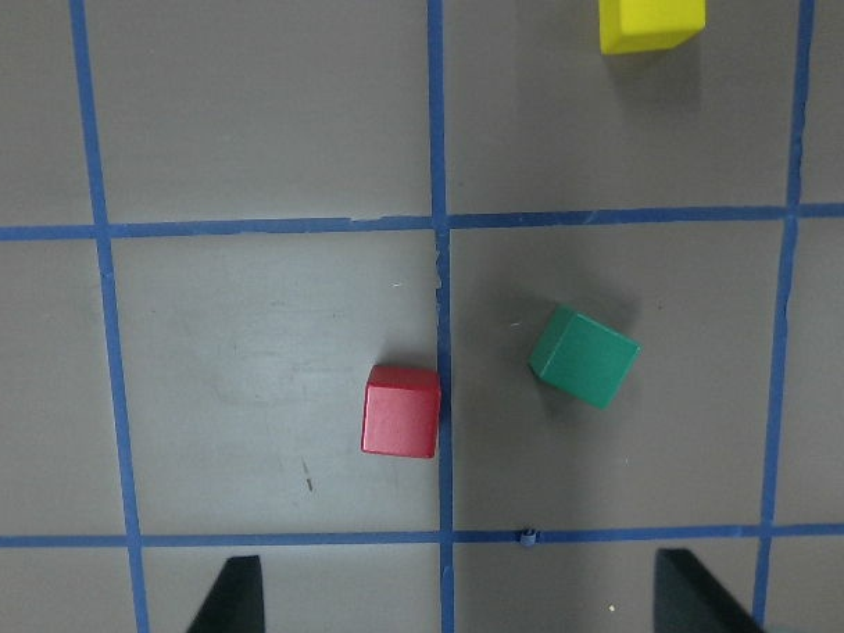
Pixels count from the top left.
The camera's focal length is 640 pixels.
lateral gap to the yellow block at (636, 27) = 12.2 cm to the right
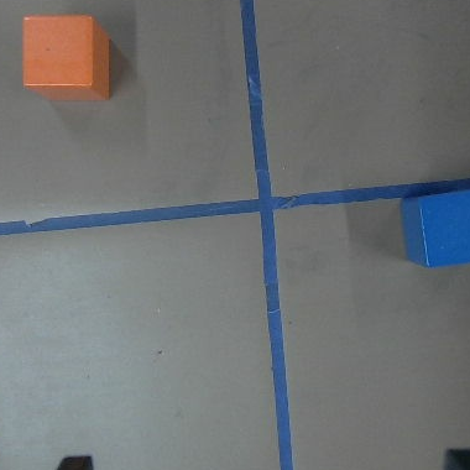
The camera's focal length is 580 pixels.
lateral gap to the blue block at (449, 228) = 14.2 cm to the right
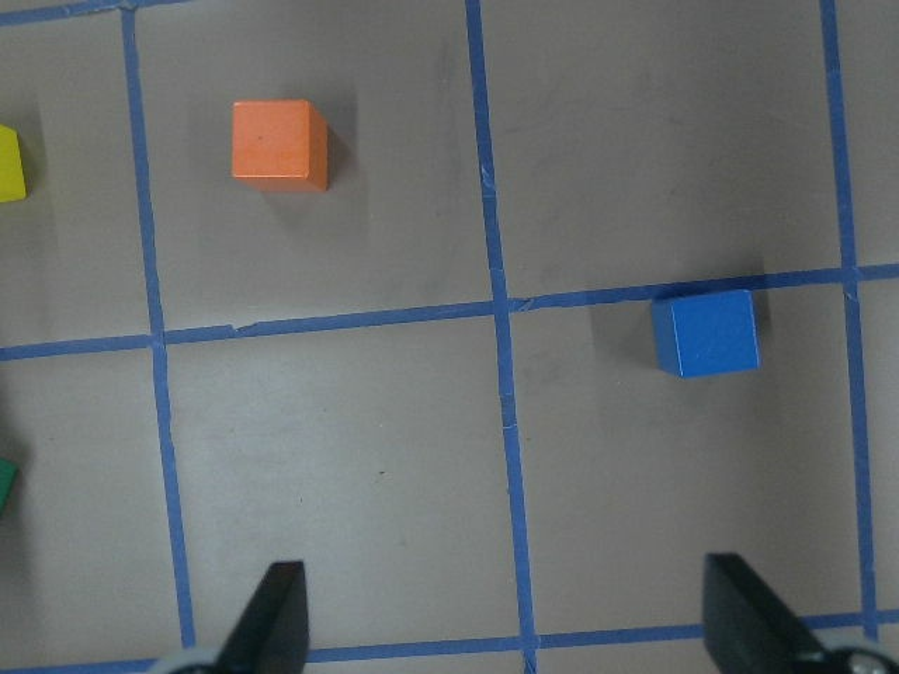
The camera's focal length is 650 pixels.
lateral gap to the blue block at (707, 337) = 14.3 cm to the right
